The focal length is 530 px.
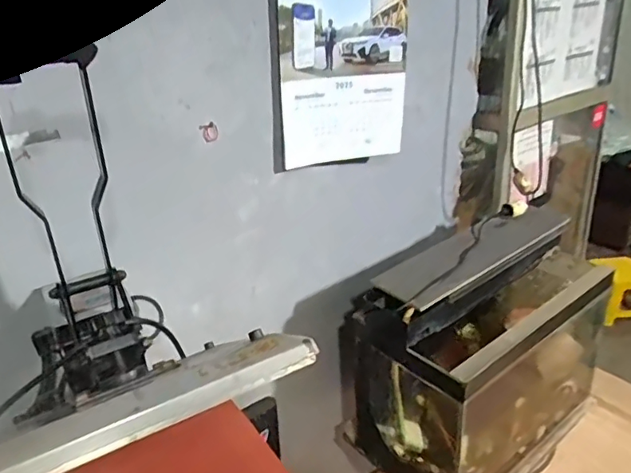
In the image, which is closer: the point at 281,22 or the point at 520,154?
the point at 281,22

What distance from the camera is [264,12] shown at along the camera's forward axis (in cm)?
102.3

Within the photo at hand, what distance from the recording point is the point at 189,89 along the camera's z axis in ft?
3.220

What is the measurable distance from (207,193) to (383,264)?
1.842ft

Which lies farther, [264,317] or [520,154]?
[520,154]

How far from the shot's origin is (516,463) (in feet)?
4.513

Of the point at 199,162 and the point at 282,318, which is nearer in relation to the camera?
the point at 199,162

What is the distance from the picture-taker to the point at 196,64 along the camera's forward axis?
0.973m

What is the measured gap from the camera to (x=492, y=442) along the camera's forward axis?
139.4cm

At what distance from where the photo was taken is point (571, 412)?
61.58 inches

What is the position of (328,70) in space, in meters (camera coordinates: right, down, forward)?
(0.026, -0.353, 1.120)

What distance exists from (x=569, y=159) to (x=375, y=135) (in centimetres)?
124.0

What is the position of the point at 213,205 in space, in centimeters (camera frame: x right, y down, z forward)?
(-21.4, -6.5, 109.0)

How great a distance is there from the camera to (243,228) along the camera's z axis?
1.158 m

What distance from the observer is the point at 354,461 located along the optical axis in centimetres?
160.9

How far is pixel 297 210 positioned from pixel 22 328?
689 mm

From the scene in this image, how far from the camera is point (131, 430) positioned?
47.8cm

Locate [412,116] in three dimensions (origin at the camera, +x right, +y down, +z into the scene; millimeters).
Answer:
(244, -303, 1350)

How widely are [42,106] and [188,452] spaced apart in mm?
593

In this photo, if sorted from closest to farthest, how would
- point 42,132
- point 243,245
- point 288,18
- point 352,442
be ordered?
1. point 42,132
2. point 288,18
3. point 243,245
4. point 352,442

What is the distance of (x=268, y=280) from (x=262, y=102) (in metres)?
0.456

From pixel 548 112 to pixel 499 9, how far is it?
0.477 m

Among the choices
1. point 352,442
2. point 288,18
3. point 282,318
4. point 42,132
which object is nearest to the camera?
point 42,132
